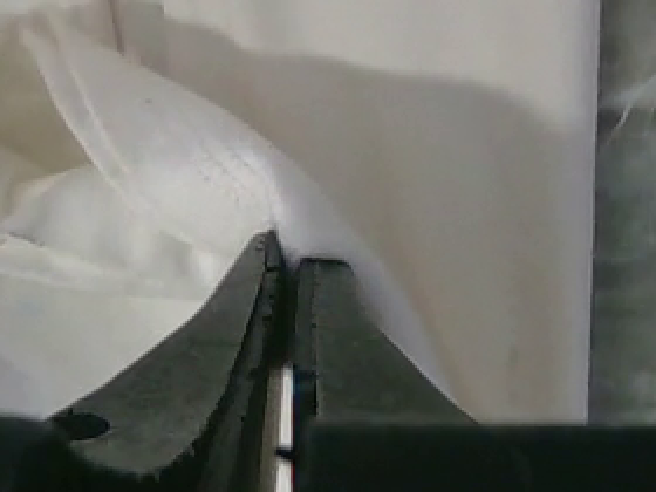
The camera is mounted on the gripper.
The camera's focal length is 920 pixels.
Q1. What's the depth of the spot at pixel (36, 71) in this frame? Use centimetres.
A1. 21.9 centimetres

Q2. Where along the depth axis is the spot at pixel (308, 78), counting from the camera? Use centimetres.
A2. 19.7 centimetres

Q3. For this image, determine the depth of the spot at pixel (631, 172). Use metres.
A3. 0.177 metres

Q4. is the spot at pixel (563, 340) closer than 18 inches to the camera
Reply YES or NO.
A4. YES

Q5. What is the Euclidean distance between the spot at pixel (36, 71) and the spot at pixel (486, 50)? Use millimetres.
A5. 111 millimetres

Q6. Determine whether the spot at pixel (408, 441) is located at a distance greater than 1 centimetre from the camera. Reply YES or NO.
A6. YES

